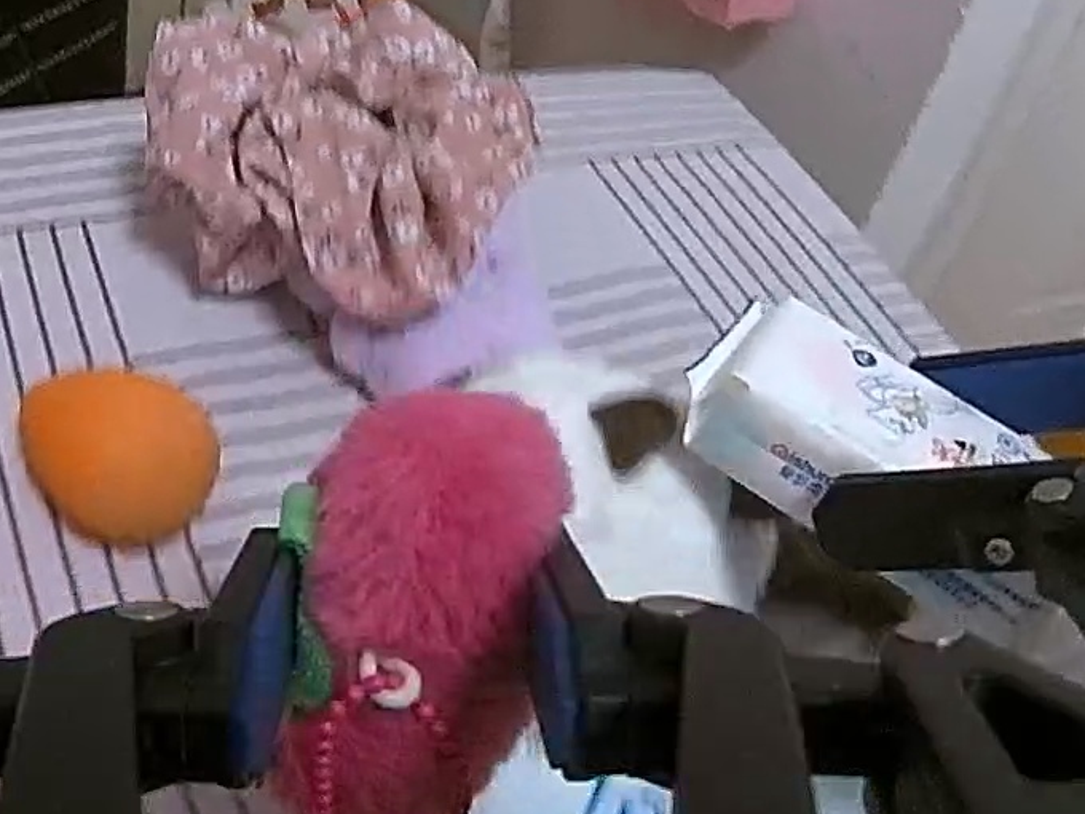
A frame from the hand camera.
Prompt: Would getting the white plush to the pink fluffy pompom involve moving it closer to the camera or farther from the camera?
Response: closer

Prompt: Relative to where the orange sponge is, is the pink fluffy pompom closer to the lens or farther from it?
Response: closer

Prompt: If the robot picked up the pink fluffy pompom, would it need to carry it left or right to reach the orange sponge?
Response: left

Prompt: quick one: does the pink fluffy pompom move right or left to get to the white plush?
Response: right

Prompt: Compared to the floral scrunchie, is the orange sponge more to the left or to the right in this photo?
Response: left

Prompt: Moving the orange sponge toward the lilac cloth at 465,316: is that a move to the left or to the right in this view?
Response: right

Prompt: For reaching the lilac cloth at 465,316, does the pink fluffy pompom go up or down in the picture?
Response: up

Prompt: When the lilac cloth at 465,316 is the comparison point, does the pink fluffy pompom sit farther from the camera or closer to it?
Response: closer

